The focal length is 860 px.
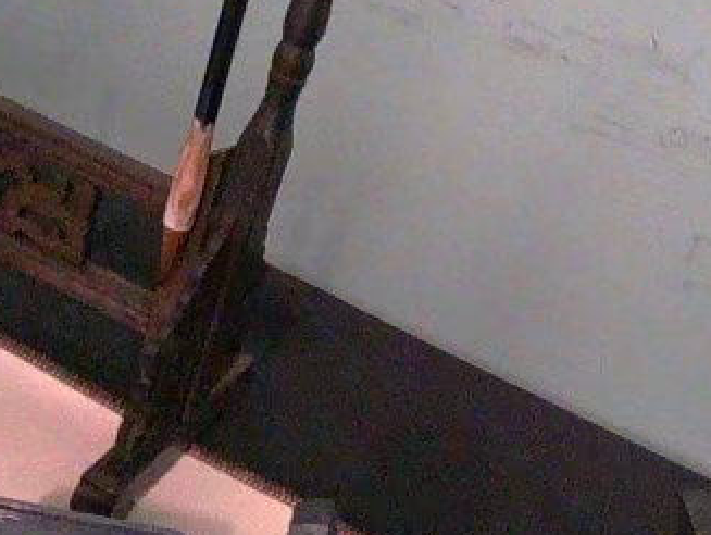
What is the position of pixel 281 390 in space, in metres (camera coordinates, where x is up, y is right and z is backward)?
(-0.055, -0.032, -0.396)

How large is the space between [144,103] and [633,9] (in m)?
0.27

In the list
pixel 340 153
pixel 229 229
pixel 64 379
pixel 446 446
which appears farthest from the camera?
pixel 340 153

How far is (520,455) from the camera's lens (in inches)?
15.78

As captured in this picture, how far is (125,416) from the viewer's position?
0.954 ft

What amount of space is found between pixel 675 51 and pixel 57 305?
29.7cm

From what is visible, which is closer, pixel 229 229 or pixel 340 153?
pixel 229 229

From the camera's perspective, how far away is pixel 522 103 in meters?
0.41

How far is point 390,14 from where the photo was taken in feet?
1.37

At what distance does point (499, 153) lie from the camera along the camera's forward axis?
420mm

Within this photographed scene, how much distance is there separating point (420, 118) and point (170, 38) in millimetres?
144

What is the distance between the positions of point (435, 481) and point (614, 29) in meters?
0.22

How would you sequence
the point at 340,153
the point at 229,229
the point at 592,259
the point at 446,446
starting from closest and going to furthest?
1. the point at 229,229
2. the point at 446,446
3. the point at 592,259
4. the point at 340,153

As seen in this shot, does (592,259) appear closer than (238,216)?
No

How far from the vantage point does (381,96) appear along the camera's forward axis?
0.43 meters

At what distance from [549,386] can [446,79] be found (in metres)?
0.17

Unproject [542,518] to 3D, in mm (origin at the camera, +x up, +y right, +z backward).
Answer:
(-110, 82, -368)

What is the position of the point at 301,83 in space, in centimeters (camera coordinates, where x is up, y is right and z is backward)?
(5.7, -1.6, -26.8)

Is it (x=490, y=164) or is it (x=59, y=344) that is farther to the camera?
(x=490, y=164)

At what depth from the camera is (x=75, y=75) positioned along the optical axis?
1.644ft

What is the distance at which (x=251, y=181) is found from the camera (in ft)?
0.92

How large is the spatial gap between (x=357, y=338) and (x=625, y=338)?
5.43 inches

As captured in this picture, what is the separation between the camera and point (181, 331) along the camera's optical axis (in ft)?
0.95
